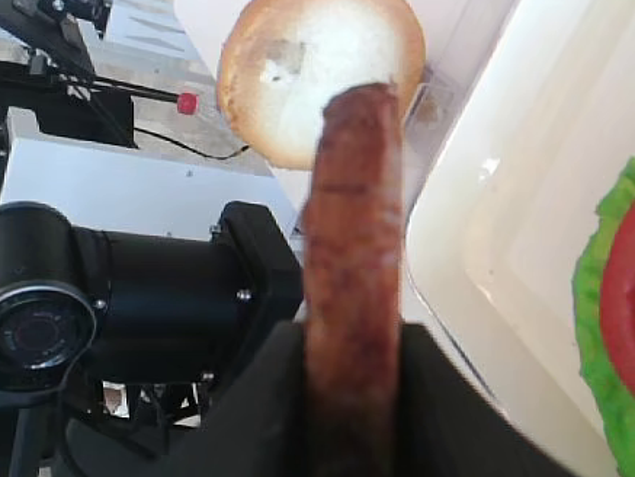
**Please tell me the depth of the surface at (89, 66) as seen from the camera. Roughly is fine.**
Somewhere near 115 centimeters.

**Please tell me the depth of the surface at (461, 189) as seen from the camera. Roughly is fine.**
Somewhere near 30 centimeters.

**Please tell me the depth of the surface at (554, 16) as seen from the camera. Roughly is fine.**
Somewhere near 26 centimeters.

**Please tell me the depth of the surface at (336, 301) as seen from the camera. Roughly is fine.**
Somewhere near 9 centimeters.

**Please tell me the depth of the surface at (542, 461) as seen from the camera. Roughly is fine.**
Somewhere near 8 centimeters.

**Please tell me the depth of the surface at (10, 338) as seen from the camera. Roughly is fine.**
Somewhere near 39 centimeters.

